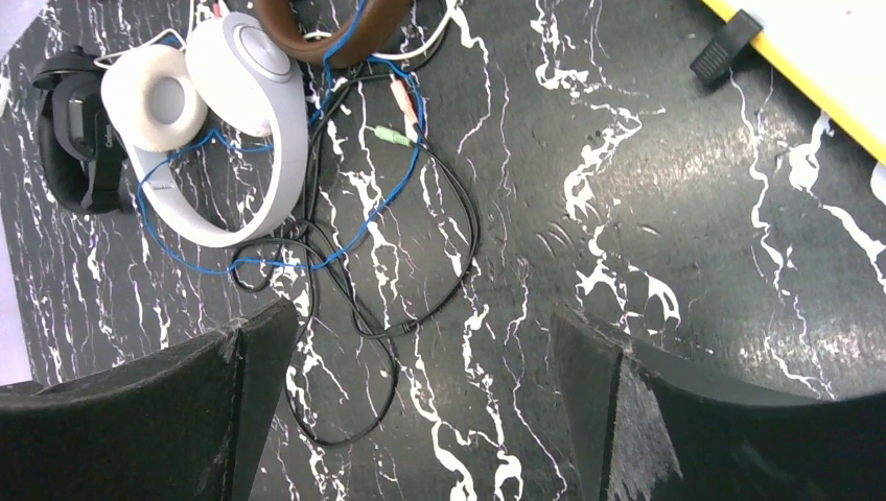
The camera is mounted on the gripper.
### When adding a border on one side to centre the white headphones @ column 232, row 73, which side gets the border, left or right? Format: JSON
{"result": "left"}

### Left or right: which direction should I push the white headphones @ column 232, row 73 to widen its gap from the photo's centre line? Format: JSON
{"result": "left"}

